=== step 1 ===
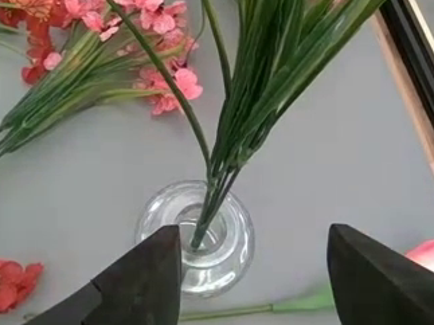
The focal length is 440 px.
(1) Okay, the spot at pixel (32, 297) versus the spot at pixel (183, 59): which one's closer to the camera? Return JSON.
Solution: {"result": "spot at pixel (32, 297)"}
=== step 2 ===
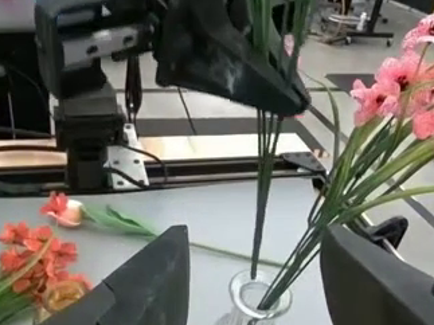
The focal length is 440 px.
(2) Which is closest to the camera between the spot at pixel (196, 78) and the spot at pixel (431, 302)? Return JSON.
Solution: {"result": "spot at pixel (431, 302)"}
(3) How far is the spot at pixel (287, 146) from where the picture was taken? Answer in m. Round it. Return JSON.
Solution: {"result_m": 0.81}
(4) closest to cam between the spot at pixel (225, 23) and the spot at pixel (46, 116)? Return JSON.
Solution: {"result": "spot at pixel (225, 23)"}
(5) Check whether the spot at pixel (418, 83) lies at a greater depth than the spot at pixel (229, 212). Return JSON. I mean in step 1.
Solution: {"result": true}
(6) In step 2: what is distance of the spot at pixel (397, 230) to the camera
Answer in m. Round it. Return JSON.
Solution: {"result_m": 0.62}
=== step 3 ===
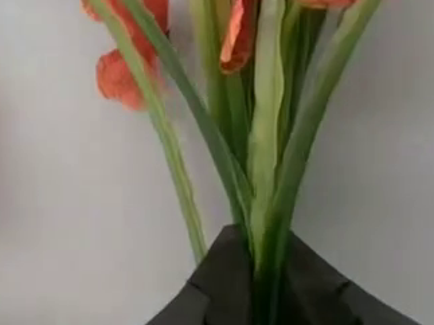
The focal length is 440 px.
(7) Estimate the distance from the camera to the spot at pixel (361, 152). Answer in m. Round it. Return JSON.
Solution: {"result_m": 0.11}
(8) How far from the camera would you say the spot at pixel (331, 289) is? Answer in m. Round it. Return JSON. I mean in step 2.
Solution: {"result_m": 0.10}
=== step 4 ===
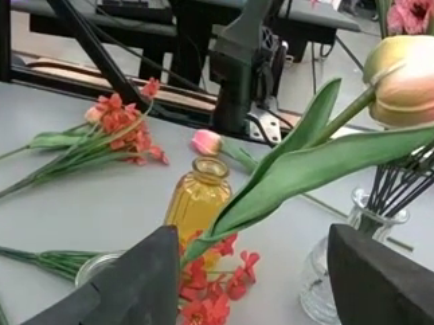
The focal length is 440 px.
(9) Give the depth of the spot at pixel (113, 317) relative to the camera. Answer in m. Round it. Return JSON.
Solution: {"result_m": 0.06}
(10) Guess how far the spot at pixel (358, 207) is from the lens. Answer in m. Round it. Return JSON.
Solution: {"result_m": 0.38}
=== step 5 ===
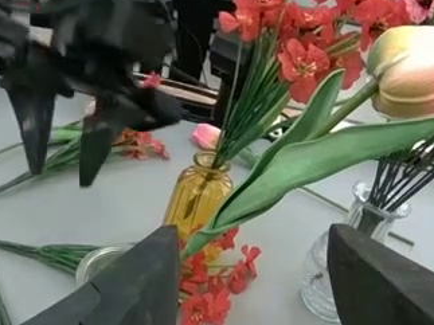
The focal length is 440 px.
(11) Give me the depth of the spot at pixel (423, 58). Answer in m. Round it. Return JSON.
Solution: {"result_m": 0.14}
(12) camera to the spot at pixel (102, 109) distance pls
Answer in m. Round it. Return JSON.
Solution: {"result_m": 0.36}
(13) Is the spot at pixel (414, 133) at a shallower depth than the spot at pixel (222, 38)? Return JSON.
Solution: {"result": true}
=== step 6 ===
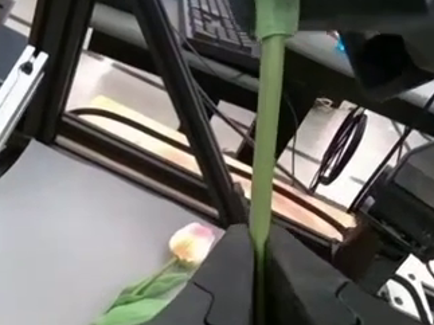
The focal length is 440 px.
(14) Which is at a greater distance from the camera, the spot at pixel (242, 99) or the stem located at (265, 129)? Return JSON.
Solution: {"result": "spot at pixel (242, 99)"}
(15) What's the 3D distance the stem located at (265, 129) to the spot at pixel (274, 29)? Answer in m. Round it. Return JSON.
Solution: {"result_m": 0.02}
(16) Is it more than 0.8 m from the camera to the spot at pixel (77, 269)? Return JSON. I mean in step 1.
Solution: {"result": false}
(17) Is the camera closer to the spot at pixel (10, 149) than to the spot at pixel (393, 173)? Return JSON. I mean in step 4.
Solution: {"result": false}
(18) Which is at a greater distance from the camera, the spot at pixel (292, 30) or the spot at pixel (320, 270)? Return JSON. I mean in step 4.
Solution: {"result": "spot at pixel (292, 30)"}
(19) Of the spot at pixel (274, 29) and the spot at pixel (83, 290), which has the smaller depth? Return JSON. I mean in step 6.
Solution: {"result": "spot at pixel (274, 29)"}
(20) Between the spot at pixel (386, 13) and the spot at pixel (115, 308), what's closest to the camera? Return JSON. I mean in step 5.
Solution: {"result": "spot at pixel (115, 308)"}
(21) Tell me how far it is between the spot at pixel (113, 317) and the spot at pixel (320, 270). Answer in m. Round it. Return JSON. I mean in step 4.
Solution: {"result_m": 0.37}
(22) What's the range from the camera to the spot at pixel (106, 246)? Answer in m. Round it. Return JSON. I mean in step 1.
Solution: {"result_m": 0.32}
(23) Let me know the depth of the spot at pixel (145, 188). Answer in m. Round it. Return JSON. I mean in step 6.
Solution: {"result_m": 0.44}
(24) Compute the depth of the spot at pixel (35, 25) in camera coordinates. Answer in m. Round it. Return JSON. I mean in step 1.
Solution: {"result_m": 0.36}
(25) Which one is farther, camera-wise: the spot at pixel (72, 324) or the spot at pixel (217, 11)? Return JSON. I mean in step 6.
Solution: {"result": "spot at pixel (217, 11)"}
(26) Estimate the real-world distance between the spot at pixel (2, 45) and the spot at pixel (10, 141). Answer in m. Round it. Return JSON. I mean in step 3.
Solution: {"result_m": 0.03}
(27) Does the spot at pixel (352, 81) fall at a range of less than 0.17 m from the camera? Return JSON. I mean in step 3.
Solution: {"result": true}
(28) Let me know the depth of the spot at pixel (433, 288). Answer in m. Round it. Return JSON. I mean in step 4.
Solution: {"result_m": 0.07}
